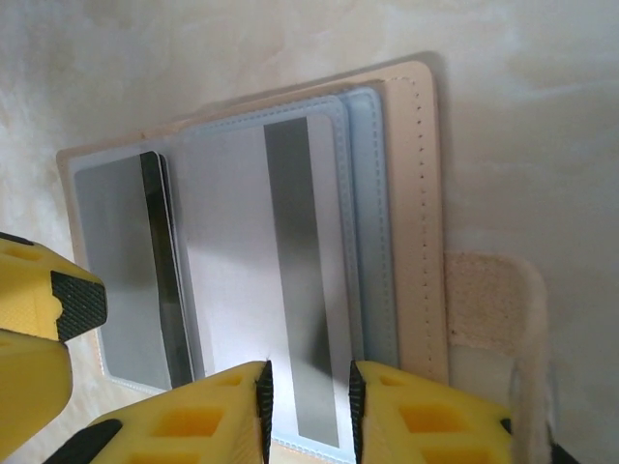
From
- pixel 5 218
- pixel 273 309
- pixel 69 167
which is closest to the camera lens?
pixel 273 309

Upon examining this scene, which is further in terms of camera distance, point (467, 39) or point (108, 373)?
point (108, 373)

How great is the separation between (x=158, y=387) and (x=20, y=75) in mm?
168

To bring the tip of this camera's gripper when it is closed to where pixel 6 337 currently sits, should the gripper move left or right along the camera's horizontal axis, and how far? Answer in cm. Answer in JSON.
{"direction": "left", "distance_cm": 6.2}

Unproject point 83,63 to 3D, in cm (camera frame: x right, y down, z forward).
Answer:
(-9.3, -7.2, 15.6)

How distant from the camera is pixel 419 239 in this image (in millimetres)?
88

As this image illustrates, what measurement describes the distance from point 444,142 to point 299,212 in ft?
0.134

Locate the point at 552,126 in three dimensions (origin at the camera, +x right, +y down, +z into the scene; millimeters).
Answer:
(46, -21, 71)

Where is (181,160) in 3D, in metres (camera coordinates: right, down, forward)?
(-0.044, -0.026, 0.129)

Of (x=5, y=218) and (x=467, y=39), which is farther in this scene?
(x=5, y=218)

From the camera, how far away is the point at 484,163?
79 millimetres

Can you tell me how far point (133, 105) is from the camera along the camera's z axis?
0.141 metres

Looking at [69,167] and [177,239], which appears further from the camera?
[69,167]

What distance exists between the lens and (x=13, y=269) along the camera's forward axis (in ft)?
0.371

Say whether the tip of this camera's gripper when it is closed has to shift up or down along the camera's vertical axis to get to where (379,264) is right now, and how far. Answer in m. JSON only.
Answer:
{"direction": "up", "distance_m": 0.028}

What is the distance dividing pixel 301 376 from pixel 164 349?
2.68 inches

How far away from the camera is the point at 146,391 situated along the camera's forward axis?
0.167m

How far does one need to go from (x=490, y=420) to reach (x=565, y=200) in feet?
0.140

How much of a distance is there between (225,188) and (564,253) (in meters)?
0.089

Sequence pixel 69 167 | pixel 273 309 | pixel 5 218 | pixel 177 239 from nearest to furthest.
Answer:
1. pixel 273 309
2. pixel 177 239
3. pixel 69 167
4. pixel 5 218

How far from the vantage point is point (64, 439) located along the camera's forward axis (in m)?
0.233

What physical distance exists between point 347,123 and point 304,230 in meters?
0.030

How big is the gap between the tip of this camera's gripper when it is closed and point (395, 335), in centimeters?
2.3

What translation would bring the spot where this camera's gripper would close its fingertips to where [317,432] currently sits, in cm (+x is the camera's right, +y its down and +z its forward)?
(0.2, 2.3, 2.0)

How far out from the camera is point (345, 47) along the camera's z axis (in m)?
0.091

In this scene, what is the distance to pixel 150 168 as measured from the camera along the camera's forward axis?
0.448ft

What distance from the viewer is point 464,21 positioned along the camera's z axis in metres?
0.076
